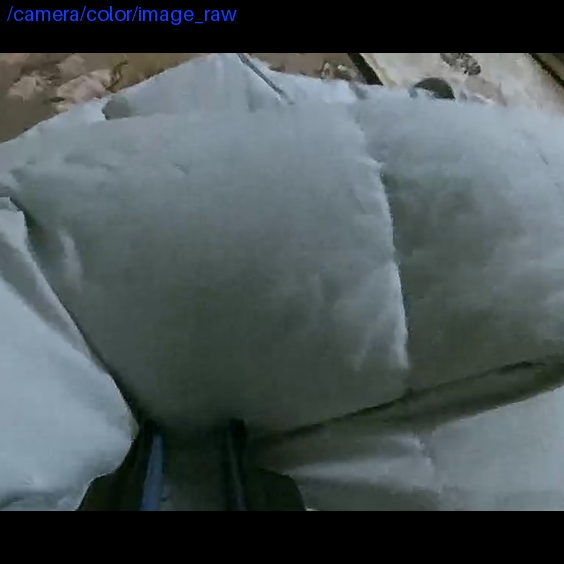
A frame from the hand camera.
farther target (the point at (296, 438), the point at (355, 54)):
point at (355, 54)
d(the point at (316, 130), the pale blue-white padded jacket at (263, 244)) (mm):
40
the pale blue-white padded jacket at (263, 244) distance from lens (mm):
111
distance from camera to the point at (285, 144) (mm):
121
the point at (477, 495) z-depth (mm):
97
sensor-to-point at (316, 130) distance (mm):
125
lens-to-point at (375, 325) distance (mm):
110
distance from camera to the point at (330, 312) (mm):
110
